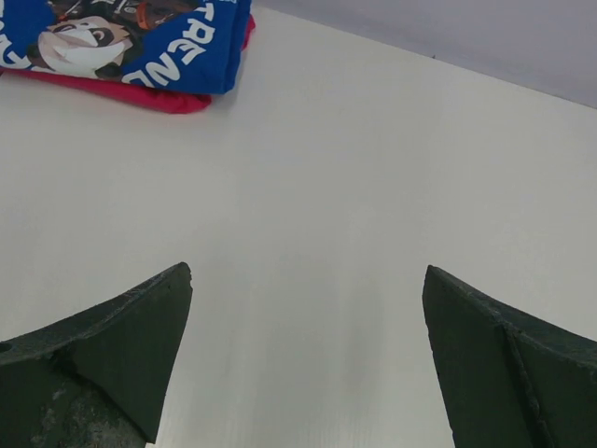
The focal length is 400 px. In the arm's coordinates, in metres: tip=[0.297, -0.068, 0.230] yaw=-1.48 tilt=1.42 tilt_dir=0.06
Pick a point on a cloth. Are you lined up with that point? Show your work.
Cloth: at (160, 44)
Going straight down, the gripper lands at: (245, 376)
Gap right in the image ~ -0.113 m
Gap up in the image ~ 0.283 m
Image right, in the arm's axes = (cos(yaw), sin(yaw)) = (cos(-1.48), sin(-1.48)) = (0.091, -0.996)
Image up, in the arm's axes = (-sin(yaw), cos(yaw)) = (0.996, 0.091)
Move = gap right * image right + gap up * image up = -0.113 * (0.091, -0.996) + 0.283 * (0.996, 0.091) = (0.272, 0.138) m
Target = tip + move = (0.297, -0.068) + (0.272, 0.138) = (0.569, 0.070) m
Distance to move = sqrt(0.272**2 + 0.138**2) = 0.305 m
Lined up (within 0.02 m)? 0.305 >= 0.02, so no
